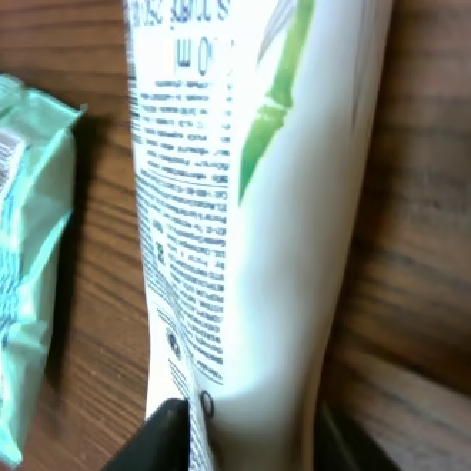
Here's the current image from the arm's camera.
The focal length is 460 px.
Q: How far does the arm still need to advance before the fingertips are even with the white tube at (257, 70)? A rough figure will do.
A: 1cm.
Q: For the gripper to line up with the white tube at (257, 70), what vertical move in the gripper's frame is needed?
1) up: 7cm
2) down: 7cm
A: 1
